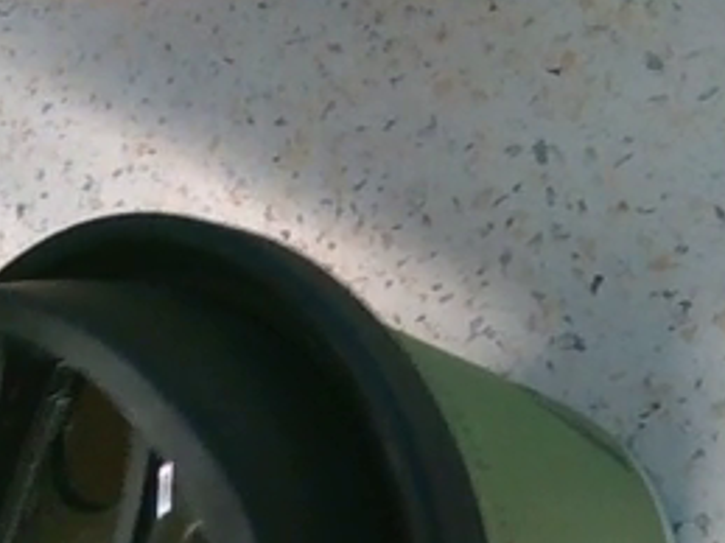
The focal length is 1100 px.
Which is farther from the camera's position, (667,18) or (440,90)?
(440,90)

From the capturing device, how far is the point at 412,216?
0.234 m

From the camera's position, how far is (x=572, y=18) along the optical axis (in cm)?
22.2

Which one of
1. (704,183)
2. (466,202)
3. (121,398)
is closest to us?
(121,398)

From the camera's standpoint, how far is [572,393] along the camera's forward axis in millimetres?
207

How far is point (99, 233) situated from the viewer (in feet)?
0.405

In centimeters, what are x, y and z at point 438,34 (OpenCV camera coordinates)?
(1.6, -4.9, 23.9)

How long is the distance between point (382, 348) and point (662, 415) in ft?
0.353

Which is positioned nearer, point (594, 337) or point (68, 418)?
point (68, 418)

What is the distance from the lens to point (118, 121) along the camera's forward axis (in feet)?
0.952

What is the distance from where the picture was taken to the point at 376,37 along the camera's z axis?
0.813ft

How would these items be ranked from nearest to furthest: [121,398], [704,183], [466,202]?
1. [121,398]
2. [704,183]
3. [466,202]

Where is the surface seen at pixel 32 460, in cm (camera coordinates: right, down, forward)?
(-3.6, 2.0, 11.7)

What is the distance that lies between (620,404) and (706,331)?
20 millimetres

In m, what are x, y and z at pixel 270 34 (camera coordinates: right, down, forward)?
(-0.022, -0.054, 0.266)

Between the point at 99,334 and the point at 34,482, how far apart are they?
25 millimetres

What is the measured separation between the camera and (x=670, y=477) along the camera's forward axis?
0.194 metres

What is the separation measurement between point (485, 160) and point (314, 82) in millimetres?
50

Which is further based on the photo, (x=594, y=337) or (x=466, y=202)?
(x=466, y=202)

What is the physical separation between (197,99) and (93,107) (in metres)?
0.037

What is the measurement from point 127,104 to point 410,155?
89mm

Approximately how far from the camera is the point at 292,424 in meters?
0.099

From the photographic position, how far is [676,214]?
203mm
